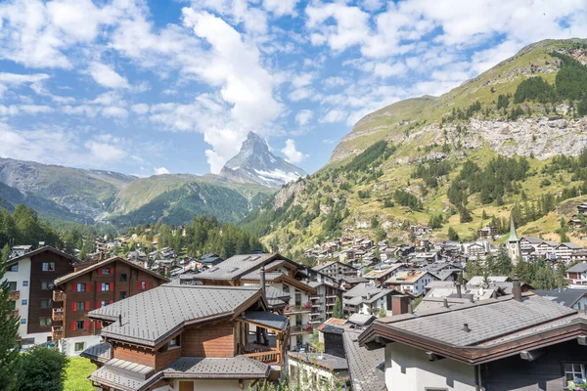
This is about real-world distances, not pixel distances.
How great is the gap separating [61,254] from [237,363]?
48.1m

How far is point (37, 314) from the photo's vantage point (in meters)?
51.3

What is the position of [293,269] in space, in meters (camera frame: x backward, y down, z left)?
(-48.12, 9.17, 0.06)

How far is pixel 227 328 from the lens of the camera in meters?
16.4

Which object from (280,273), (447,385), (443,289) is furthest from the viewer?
(443,289)

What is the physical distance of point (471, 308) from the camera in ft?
44.1

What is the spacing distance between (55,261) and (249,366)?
160ft

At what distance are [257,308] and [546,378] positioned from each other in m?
12.9

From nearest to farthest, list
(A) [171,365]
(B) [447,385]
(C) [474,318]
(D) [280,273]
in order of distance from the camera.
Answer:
(B) [447,385] → (C) [474,318] → (A) [171,365] → (D) [280,273]

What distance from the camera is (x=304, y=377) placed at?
1020 centimetres

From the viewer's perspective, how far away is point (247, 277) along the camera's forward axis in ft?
132

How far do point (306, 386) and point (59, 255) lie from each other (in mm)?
54629

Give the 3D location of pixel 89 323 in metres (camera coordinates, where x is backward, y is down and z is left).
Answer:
(-46.75, 15.39, 24.59)

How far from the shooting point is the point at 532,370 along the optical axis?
9.84 metres

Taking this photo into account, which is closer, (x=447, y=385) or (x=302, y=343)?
(x=447, y=385)

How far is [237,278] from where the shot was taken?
40500 mm

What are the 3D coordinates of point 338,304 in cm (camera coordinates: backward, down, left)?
(-7450, 2096, -855)

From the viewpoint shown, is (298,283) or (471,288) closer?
(298,283)

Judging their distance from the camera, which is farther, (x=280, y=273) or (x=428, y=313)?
(x=280, y=273)

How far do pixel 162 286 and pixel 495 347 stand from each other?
1679 centimetres

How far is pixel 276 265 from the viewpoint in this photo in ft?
144

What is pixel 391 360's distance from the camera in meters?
11.7

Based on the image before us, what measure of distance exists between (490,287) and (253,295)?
5354cm
